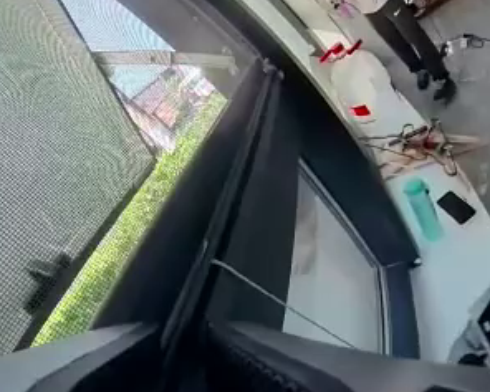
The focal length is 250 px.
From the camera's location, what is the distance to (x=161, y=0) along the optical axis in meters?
0.38

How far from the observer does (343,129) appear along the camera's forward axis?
19.99 inches

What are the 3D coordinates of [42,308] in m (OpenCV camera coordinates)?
(-0.318, 0.188, 0.297)

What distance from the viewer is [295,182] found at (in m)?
0.28

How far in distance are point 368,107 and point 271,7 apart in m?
1.47

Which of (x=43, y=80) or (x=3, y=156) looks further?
(x=43, y=80)

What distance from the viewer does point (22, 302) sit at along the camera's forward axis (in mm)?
283

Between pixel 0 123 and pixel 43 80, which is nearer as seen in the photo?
pixel 0 123

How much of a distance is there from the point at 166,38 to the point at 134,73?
0.332 ft

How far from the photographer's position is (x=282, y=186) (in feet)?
0.78

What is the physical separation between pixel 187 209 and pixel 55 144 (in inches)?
16.91

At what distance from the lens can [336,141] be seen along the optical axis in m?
0.53

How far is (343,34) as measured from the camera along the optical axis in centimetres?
239.4

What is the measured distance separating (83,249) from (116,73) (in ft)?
1.28

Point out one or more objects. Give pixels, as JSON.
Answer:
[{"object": "thin cord", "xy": [300, 310]}, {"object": "dark frame rail", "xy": [234, 192]}]

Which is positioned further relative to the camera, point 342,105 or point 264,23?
point 342,105

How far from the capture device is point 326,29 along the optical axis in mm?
2479

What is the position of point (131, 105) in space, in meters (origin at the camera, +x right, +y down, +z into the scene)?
(-0.255, -0.217, 0.522)
